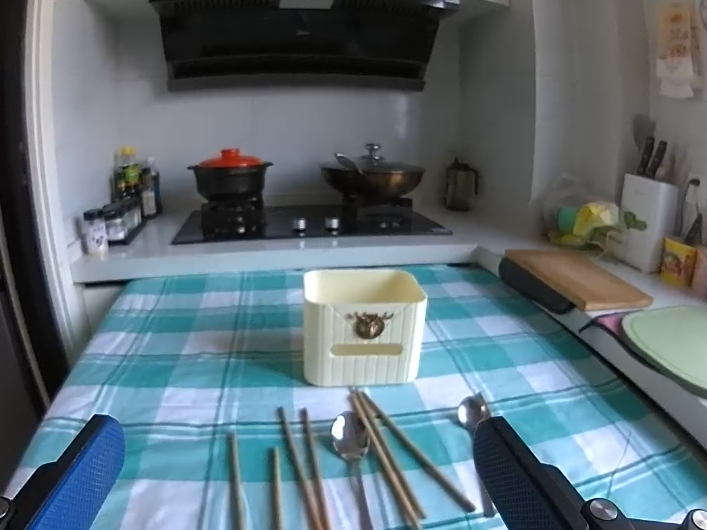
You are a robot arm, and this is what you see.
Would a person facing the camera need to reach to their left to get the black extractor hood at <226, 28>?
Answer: no
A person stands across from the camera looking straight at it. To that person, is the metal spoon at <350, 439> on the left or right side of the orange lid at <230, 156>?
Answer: left
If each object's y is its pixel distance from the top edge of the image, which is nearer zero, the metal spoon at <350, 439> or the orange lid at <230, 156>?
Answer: the orange lid
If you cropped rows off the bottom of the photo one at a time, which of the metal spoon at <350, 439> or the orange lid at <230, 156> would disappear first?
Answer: the metal spoon
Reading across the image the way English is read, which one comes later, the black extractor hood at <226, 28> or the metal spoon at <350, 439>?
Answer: the metal spoon
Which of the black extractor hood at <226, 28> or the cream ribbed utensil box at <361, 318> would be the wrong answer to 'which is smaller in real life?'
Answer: the black extractor hood
